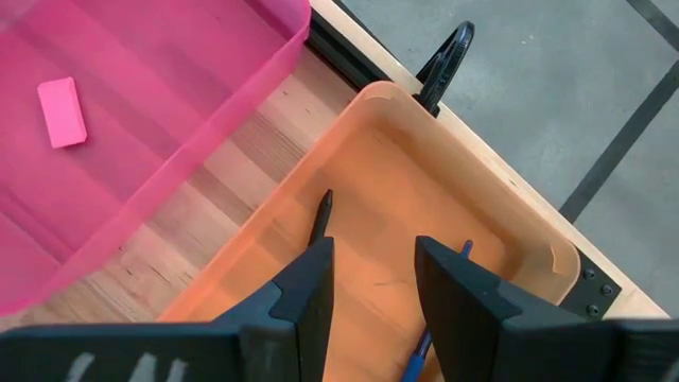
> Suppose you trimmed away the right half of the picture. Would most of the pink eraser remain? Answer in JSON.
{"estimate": "yes"}
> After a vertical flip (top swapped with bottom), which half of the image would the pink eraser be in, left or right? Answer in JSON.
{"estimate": "left"}
